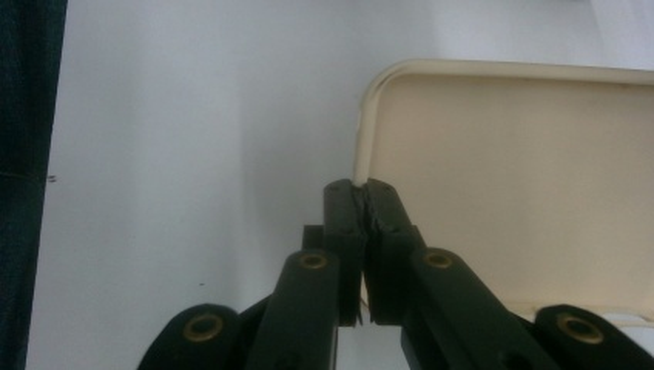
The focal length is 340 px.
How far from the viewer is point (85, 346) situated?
132 millimetres

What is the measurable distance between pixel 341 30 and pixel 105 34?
12.4cm

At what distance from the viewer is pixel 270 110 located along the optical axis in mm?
177

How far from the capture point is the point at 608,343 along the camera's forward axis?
52 millimetres

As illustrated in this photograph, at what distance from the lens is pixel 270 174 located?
0.556 ft

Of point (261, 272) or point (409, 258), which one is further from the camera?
point (261, 272)

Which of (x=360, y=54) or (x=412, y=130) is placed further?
(x=360, y=54)

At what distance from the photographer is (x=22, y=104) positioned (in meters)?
0.144

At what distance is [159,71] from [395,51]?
137 mm

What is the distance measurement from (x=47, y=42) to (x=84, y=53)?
15 millimetres

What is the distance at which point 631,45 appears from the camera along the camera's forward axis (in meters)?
0.295

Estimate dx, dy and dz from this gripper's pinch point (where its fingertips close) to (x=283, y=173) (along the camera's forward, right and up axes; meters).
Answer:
(0.059, -0.031, 0.012)

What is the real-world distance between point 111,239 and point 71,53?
0.292 feet

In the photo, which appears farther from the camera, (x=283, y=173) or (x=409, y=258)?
(x=283, y=173)

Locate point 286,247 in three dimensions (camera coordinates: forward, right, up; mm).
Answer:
(164, -20, -31)

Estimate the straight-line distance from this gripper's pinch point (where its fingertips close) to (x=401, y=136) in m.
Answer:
0.047

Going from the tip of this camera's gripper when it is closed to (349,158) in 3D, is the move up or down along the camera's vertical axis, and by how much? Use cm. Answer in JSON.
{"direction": "up", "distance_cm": 2.1}

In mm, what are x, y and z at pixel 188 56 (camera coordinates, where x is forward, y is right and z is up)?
(170, -70, 66)

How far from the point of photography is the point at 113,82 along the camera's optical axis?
0.156 metres

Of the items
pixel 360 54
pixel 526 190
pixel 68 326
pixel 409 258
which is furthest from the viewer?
pixel 360 54

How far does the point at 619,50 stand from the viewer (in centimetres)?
28.7

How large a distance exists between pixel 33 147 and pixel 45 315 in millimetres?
70

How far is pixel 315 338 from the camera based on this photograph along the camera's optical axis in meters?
0.052

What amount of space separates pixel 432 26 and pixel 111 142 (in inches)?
8.04

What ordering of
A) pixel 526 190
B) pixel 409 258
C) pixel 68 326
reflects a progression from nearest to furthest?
pixel 409 258, pixel 68 326, pixel 526 190

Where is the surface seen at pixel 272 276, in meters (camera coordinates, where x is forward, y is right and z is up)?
(0.159, -0.026, -0.044)

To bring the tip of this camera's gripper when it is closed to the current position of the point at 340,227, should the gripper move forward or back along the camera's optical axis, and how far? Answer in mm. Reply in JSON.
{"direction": "back", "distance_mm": 30}
